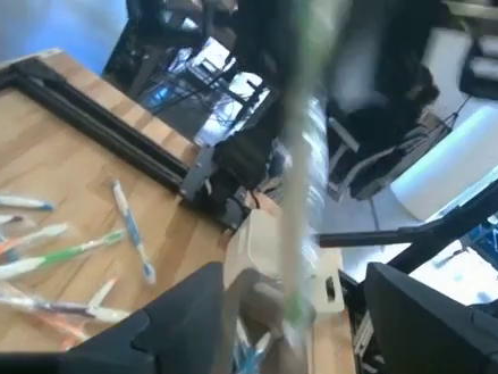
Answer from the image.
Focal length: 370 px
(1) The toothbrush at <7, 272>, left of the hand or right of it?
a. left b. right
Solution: a.
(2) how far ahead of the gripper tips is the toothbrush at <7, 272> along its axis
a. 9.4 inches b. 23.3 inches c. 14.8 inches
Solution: a.
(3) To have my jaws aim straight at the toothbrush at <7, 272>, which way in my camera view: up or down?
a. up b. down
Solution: b.
